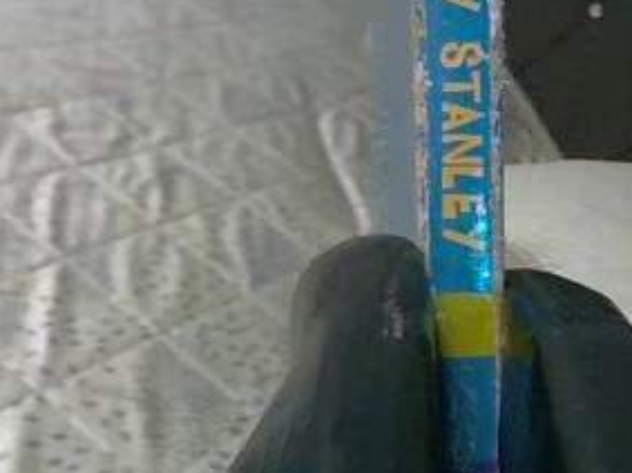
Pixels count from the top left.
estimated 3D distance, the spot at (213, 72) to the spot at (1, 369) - 20 inches
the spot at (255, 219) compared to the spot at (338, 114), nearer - The spot at (255, 219)
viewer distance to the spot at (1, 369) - 23 inches
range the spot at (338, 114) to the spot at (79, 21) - 12 inches
